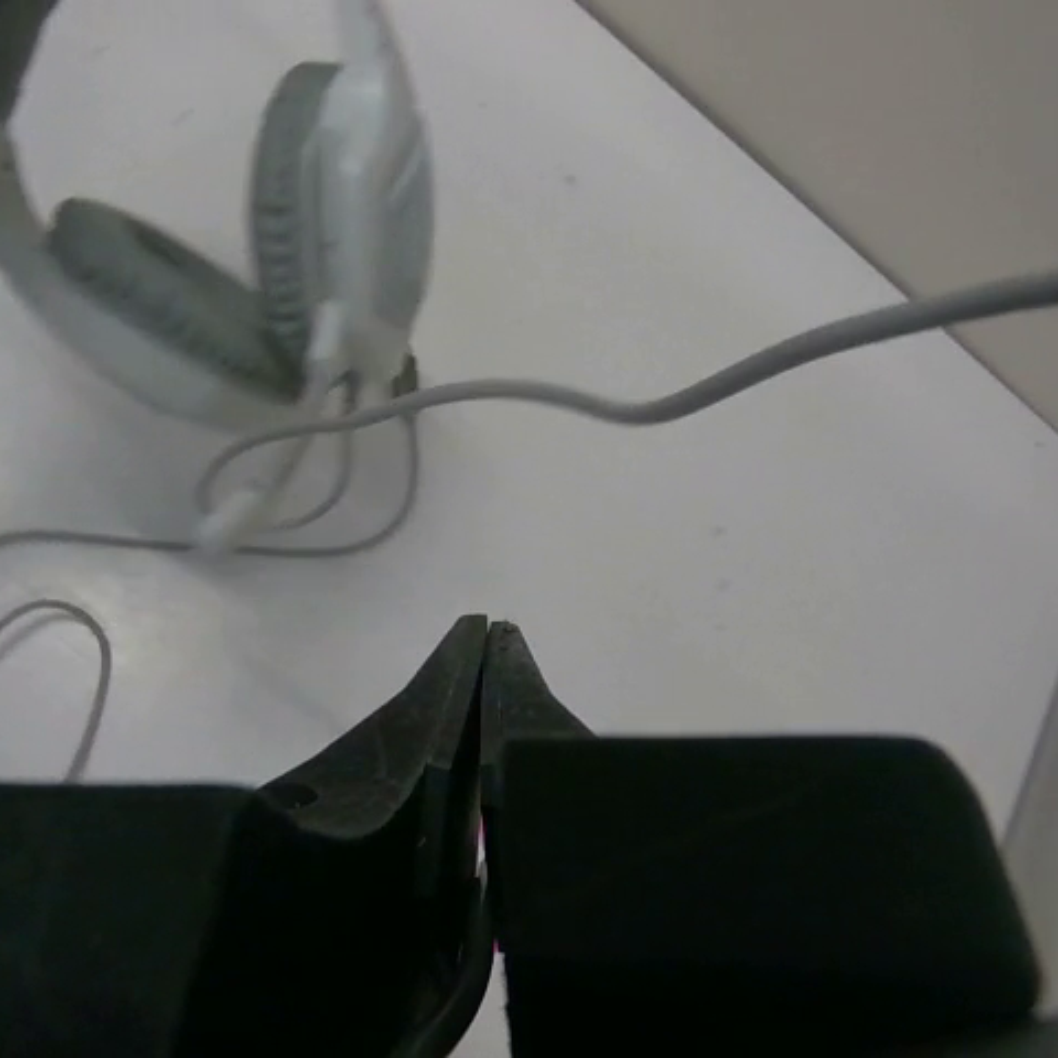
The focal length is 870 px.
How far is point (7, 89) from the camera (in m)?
0.329
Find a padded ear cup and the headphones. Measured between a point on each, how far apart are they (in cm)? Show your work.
Padded ear cup: pixel (281, 197), depth ≈ 30.1 cm
Headphones: pixel (212, 351), depth ≈ 32.3 cm
Offset across the image ≈ 5.9 cm
Depth offset = 32.3 - 30.1 = 2.2 cm
Total distance = sqrt(offset across the image^2 + depth offset^2) = sqrt(5.9^2 + 2.2^2) = 6.3 cm
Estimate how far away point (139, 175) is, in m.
0.516
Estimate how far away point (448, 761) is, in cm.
8.6
